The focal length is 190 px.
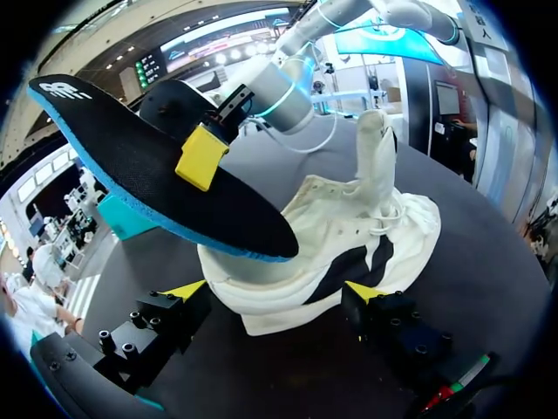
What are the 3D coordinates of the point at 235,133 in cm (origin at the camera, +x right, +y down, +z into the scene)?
(-4.3, -8.4, 17.6)

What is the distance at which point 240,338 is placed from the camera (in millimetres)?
172

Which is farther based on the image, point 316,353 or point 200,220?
point 316,353

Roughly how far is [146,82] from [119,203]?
7.18m

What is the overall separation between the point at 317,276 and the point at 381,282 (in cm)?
7.6

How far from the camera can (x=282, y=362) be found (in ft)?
0.46

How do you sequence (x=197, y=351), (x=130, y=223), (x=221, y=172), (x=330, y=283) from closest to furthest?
(x=221, y=172), (x=330, y=283), (x=197, y=351), (x=130, y=223)

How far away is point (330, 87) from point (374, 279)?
532.9 cm

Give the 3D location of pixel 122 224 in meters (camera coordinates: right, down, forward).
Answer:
(-0.444, 0.031, 0.391)

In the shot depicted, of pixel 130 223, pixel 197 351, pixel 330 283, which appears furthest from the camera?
pixel 130 223

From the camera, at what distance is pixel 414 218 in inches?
5.85

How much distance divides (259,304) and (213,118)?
0.17 meters

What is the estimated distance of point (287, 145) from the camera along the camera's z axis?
631mm

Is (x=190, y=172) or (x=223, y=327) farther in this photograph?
(x=223, y=327)

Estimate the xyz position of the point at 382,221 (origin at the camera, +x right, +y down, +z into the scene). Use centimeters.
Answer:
(8.7, 0.6, 13.5)

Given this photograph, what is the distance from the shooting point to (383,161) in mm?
96

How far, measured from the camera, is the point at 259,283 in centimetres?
13.1

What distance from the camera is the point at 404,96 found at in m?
1.25

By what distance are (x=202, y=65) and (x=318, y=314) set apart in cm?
723.8

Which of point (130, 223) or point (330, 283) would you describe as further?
point (130, 223)

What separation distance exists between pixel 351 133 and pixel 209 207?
26.38 inches

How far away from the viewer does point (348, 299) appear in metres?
0.10

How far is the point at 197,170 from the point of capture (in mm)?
92
